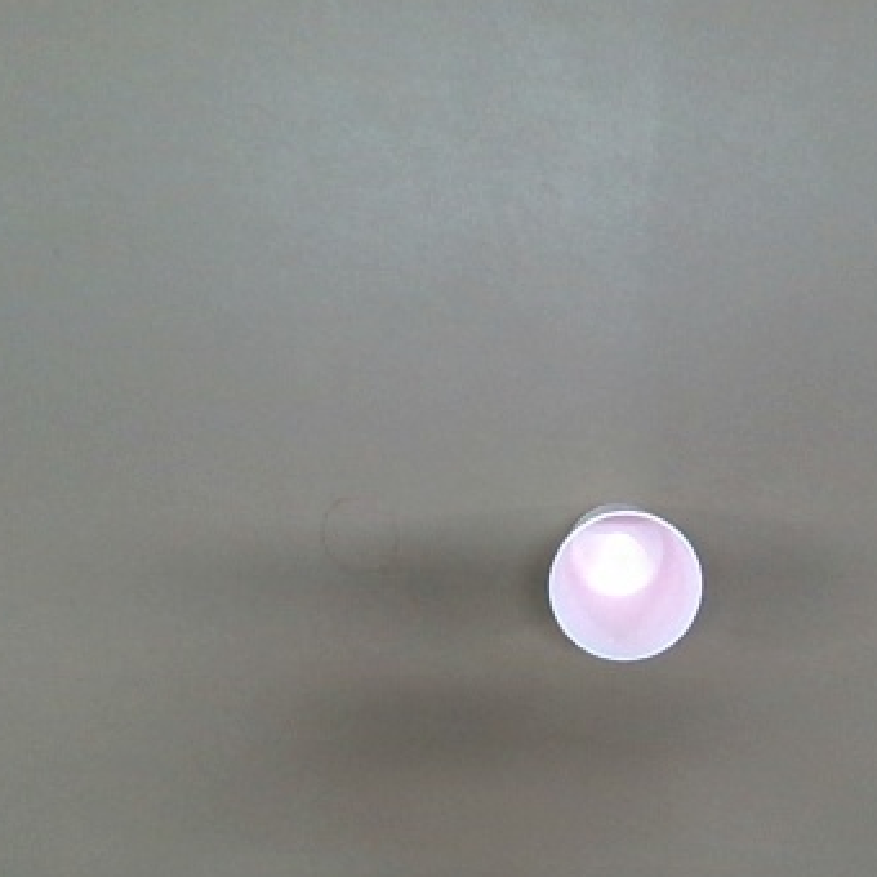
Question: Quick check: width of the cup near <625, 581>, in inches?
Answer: 3.2 in

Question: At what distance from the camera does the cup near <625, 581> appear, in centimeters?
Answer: 55.9 cm

